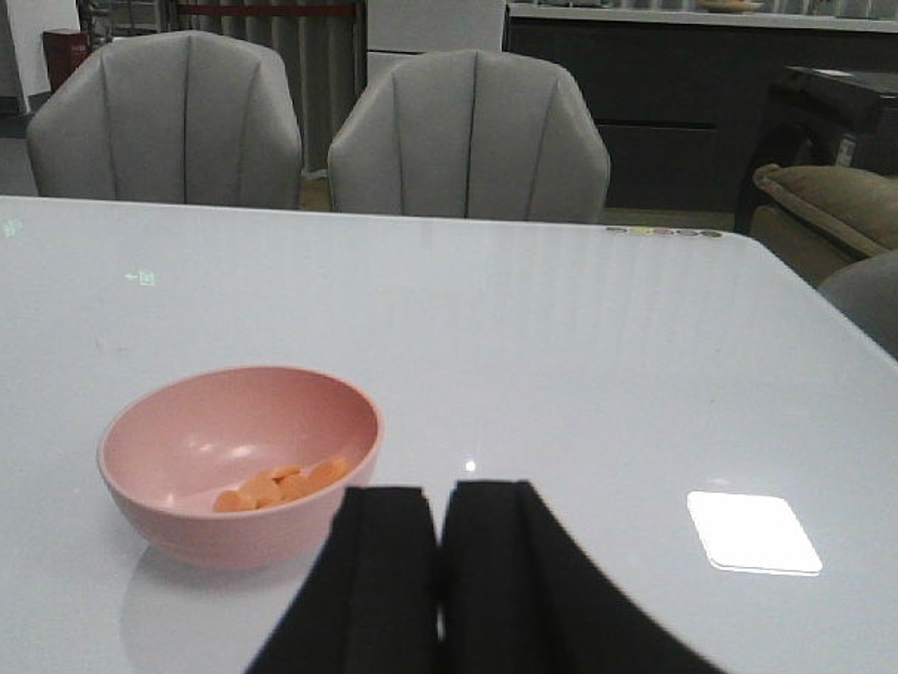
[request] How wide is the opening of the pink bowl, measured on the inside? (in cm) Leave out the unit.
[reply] 13.2
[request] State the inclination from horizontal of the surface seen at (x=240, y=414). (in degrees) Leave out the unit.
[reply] 28
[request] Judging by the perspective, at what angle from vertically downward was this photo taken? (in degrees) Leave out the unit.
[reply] 65
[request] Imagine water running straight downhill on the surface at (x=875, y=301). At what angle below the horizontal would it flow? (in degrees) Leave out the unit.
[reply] 54
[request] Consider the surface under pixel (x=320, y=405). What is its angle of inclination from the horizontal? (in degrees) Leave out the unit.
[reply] 52
